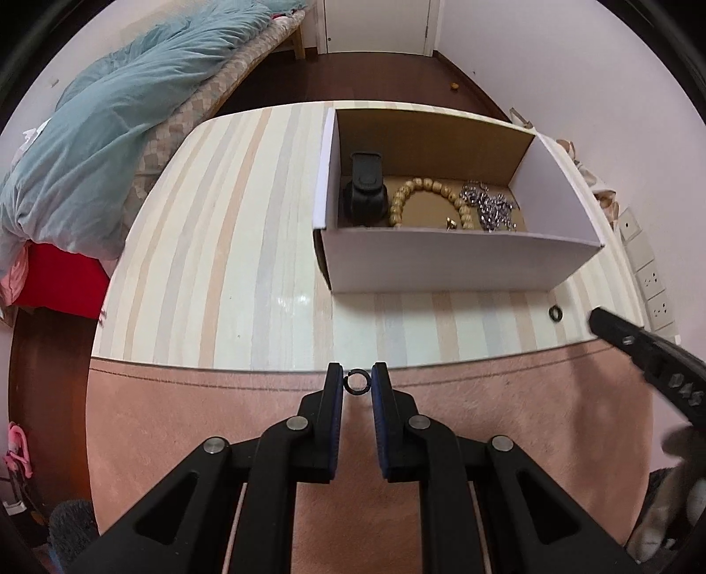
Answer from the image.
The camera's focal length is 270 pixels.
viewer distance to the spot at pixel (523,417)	5.8in
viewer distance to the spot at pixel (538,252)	5.1in
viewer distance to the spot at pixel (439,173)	8.6in
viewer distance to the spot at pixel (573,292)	7.2in
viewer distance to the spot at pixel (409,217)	8.1in
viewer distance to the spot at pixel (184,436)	5.5in
